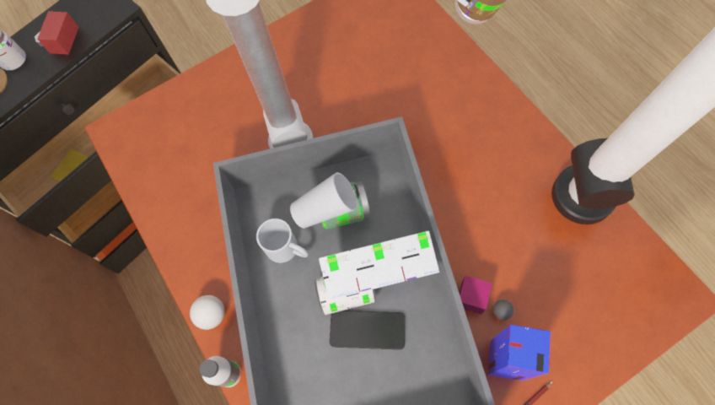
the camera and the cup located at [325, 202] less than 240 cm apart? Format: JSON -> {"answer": true}
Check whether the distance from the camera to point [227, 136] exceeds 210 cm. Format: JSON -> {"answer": false}
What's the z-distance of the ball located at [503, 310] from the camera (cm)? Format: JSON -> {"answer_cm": 102.3}
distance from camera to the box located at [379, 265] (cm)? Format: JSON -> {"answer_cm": 95.6}
